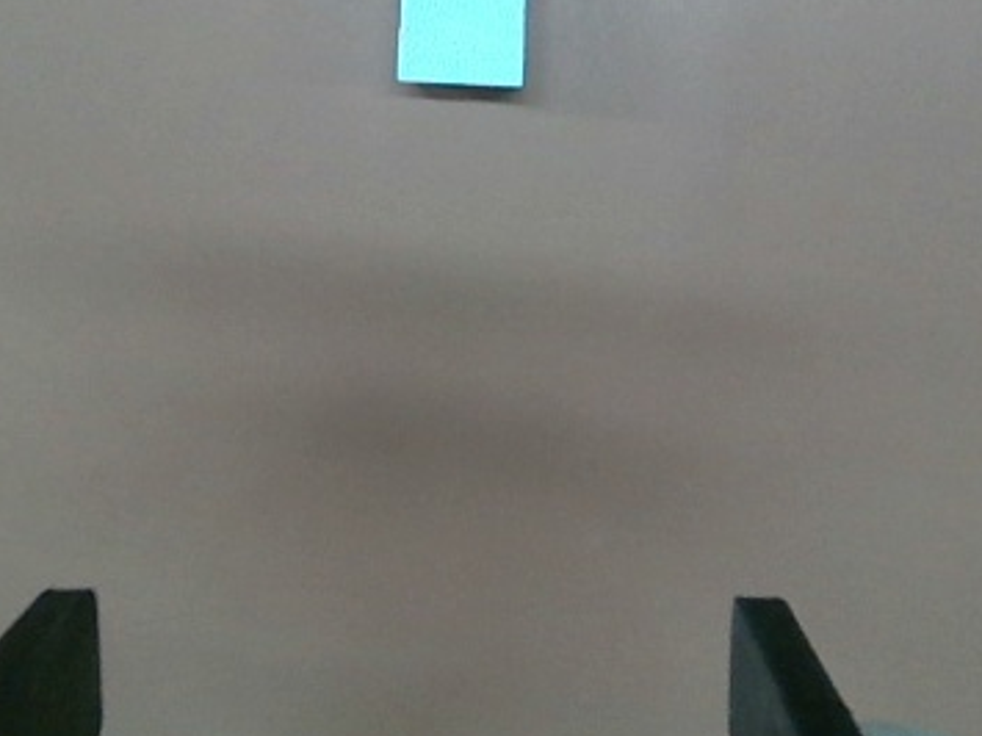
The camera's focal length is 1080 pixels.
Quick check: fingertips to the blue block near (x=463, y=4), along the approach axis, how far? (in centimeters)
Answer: 37.6cm.
